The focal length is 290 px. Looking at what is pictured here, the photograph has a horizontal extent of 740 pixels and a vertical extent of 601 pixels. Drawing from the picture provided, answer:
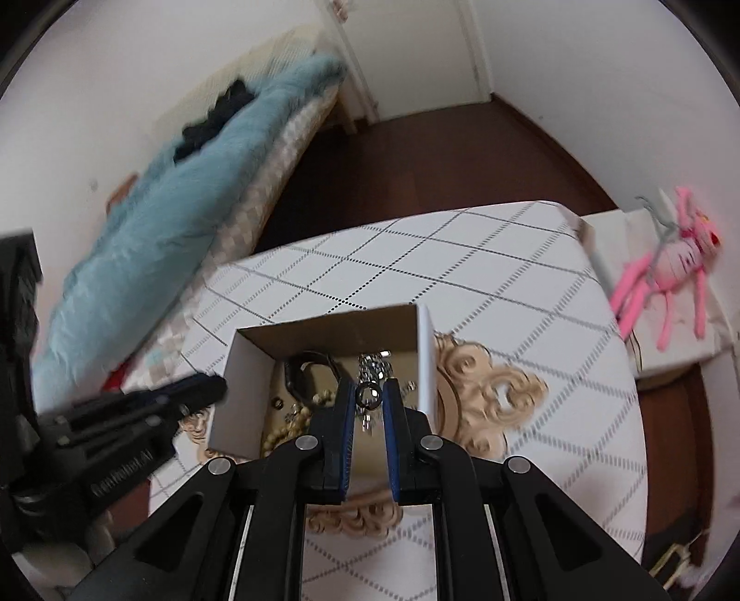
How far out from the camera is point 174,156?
40.38 inches

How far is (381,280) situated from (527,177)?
1076mm

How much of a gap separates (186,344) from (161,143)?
2.315 meters

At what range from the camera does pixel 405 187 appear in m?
1.157

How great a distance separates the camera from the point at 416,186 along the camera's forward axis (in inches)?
44.71

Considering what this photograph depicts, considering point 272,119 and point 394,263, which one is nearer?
point 394,263

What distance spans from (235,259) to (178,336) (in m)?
0.196

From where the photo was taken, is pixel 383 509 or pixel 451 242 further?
pixel 451 242

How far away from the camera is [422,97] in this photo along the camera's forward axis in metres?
1.546

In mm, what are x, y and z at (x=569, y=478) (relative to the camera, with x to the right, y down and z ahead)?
(154, 126, 150)

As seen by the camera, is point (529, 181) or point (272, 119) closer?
point (272, 119)

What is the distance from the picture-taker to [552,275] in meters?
0.245

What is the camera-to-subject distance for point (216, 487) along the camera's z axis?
0.053 metres

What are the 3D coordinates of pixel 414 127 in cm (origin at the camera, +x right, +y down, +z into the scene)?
(29.4, -117.5, 150.4)

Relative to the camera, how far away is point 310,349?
26.5cm

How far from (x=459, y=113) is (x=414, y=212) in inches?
43.90

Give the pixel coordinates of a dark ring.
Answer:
(368, 396)

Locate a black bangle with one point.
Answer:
[305,370]

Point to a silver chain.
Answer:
(375, 363)

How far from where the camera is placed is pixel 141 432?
0.234 feet
